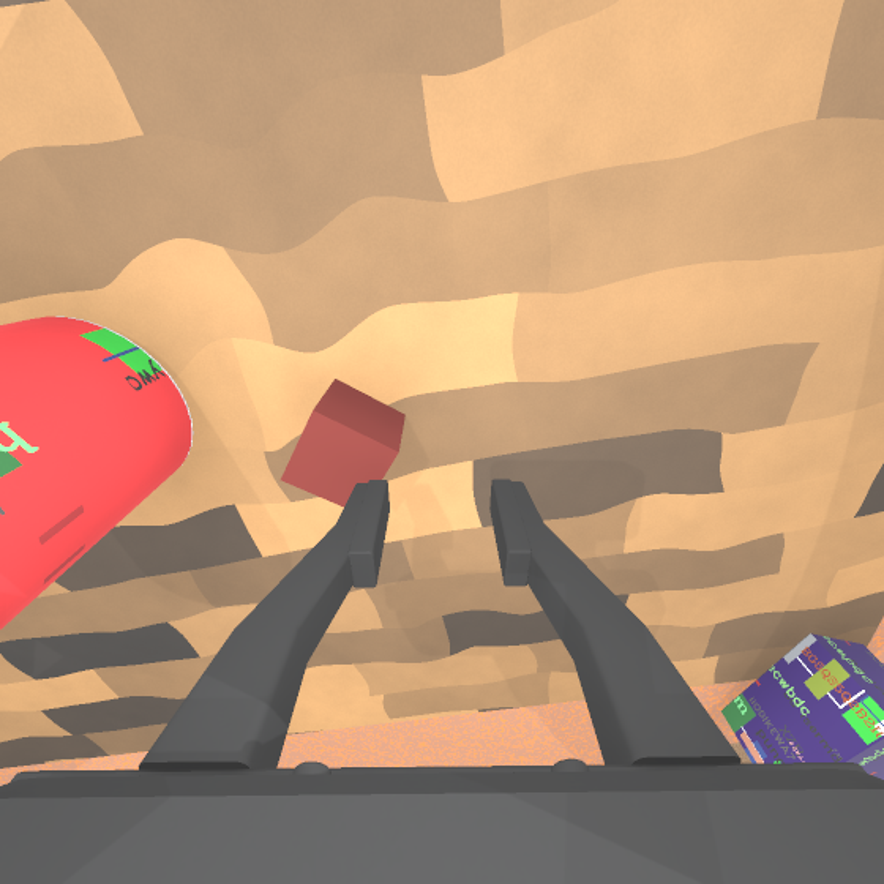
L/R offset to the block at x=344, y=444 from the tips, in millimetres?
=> Probably 33 millimetres left.
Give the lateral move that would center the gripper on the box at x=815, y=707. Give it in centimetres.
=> About 22.1 centimetres right.
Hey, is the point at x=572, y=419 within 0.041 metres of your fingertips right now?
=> no
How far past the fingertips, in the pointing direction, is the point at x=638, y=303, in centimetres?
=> 4.2 centimetres forward.
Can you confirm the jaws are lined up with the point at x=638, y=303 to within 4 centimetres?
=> no
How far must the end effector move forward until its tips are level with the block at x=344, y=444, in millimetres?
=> The block at x=344, y=444 is 9 millimetres ahead.
